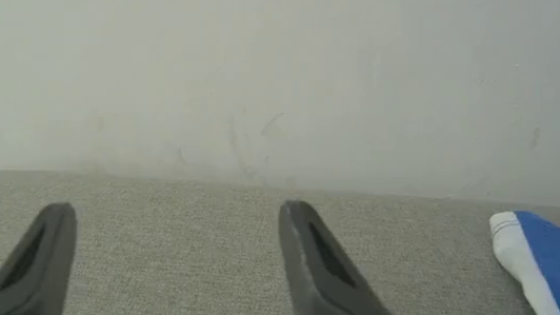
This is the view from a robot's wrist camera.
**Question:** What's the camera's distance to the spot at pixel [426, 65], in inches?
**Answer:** Around 18.1 in.

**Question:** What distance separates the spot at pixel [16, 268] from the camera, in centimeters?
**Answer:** Its depth is about 7.9 cm.

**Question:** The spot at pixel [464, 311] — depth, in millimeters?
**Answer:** 268 mm from the camera.

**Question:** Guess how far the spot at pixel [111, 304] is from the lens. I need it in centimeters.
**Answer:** Roughly 25.7 cm from the viewpoint.

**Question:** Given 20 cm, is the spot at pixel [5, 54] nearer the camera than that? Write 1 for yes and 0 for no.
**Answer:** 0

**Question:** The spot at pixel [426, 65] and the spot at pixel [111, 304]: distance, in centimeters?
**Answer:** I'd say 32.8 cm.

